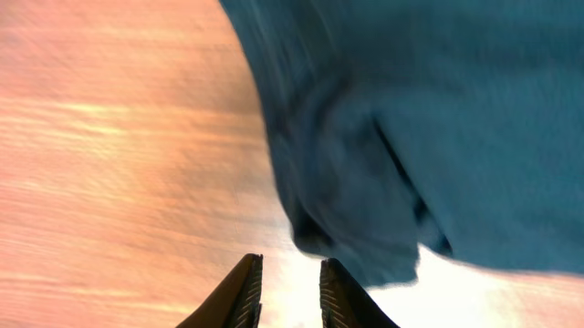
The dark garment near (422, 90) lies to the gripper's right.
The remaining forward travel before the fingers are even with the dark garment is 0.09 meters.
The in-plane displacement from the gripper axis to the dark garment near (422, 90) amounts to 0.07 meters right and 0.04 meters up.
